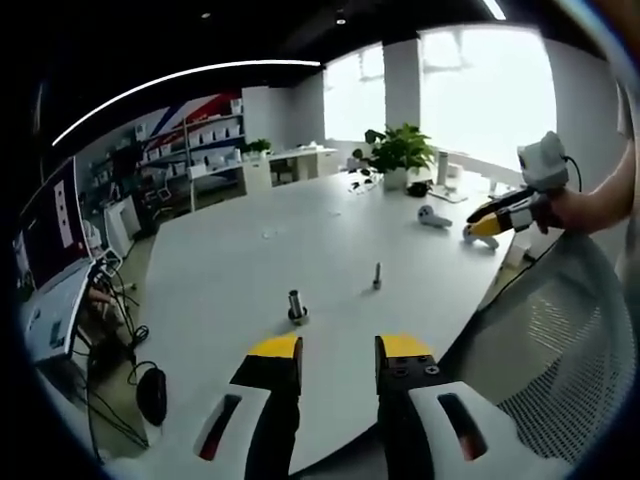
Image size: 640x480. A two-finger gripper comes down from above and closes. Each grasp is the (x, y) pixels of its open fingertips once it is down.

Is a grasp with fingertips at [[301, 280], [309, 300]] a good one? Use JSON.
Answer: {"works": false, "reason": "misses"}

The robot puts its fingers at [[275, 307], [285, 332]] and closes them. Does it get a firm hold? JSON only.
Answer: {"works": false, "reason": "misses"}

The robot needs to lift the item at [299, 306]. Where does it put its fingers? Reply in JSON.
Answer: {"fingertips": [[282, 308], [310, 305]]}

